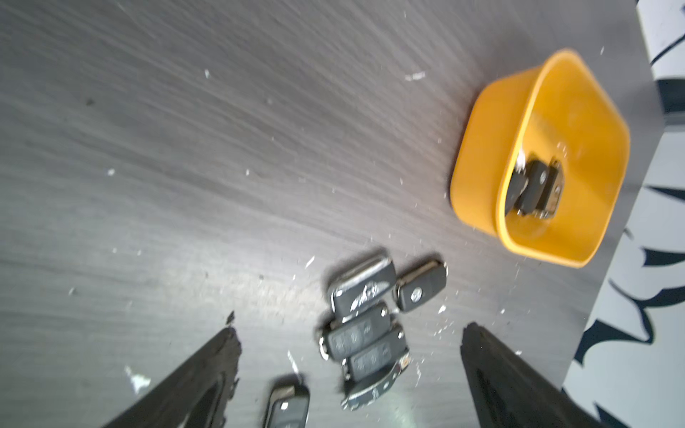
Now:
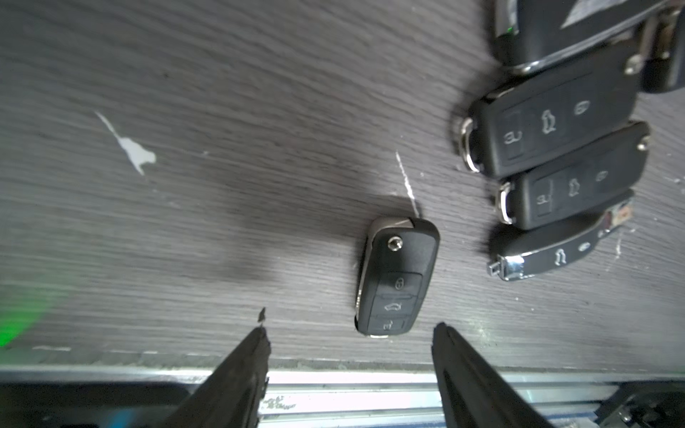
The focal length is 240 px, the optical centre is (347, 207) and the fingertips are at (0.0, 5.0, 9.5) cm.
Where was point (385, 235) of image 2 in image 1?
[279, 403]
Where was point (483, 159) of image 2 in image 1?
[329, 352]
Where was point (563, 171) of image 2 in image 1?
[367, 353]
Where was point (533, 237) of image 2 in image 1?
[361, 384]
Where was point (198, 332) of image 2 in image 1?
out of view
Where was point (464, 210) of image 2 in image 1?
[326, 371]
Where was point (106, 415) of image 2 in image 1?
out of view
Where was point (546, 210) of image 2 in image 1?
[364, 370]
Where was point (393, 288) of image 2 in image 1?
out of view
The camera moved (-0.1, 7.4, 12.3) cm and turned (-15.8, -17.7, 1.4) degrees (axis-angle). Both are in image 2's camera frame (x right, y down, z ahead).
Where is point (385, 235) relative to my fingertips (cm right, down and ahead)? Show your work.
Same point in image 1: (279, 403)
Lens distortion: small, but non-square pixels can throw off triangulation
Estimated depth ≈ 9.7 cm
Right of the camera = (x − centre x) × depth ÷ focal length = (385 − 347) × 9.7 ÷ 240 = 1.5 cm
Down from the camera = (y − centre y) × depth ÷ focal length = (235 − 207) × 9.7 ÷ 240 = 1.1 cm
Offset = (right, down, depth) − fingertips = (1.5, 1.1, 9.7) − (0.0, 5.0, 9.5) = (1.5, -3.9, 0.2) cm
Would closing now pinch that exact spot? no
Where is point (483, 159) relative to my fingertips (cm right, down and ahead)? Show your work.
Same point in image 1: (329, 352)
Lens distortion: small, but non-square pixels can throw off triangulation
Estimated depth ≈ 9.4 cm
Right of the camera ≈ 5.3 cm
Down from the camera ≈ -1.7 cm
Offset = (right, down, depth) − fingertips = (5.3, -1.7, 9.4) − (0.0, 5.0, 9.5) = (5.3, -6.7, -0.1) cm
Would closing now pinch that exact spot? no
